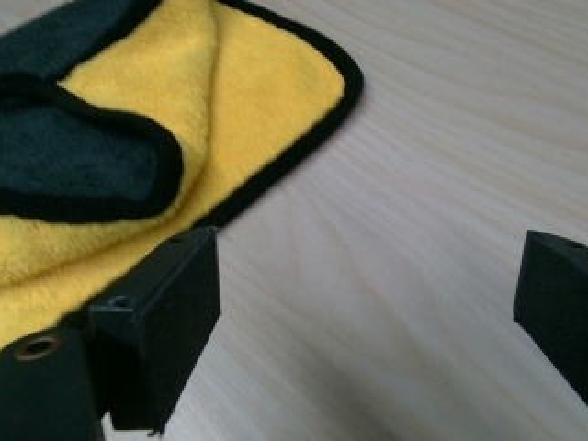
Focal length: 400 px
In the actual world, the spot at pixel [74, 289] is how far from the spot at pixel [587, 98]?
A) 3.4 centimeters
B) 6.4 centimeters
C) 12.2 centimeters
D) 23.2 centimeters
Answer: D)
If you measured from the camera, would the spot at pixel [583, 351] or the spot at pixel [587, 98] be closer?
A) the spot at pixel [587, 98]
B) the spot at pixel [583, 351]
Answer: B)
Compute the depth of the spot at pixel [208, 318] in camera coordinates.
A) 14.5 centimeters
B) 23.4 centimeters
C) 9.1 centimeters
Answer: C)
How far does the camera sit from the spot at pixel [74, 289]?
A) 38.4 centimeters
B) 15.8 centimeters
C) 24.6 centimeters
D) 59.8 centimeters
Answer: B)
